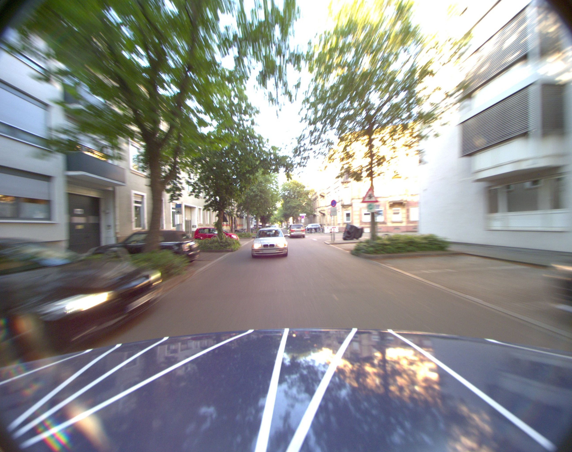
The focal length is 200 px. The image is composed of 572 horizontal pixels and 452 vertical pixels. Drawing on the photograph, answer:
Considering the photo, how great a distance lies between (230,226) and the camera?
4031cm

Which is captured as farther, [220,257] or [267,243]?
[220,257]

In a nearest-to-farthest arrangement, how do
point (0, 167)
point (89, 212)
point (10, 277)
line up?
point (10, 277), point (0, 167), point (89, 212)

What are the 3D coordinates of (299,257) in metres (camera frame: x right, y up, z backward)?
(0.60, -1.45, -10.07)

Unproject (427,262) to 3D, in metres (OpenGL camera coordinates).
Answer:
(5.70, -1.37, -8.17)

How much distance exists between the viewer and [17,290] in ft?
8.57

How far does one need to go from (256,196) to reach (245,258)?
15.6 meters

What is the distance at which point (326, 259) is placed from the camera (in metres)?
9.34

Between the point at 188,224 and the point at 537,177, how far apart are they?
25798 millimetres

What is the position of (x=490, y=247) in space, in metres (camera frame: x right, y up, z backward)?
(9.89, -0.93, -9.76)

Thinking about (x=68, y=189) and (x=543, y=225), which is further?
(x=68, y=189)

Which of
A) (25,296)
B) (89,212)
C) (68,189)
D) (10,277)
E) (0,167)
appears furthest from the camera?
(89,212)

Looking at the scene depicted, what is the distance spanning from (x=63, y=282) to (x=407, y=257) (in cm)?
1031

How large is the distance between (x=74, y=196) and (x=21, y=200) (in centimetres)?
263

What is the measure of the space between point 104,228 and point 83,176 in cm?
367

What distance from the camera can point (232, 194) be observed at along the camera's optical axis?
528 inches

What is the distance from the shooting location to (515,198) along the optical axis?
34.9 feet

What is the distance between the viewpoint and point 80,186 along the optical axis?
32.2 feet

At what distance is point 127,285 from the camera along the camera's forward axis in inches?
128

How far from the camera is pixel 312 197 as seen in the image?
56.9m

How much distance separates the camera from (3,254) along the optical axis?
10.4 ft

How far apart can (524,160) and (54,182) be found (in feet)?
61.6

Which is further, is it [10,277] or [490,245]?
[490,245]
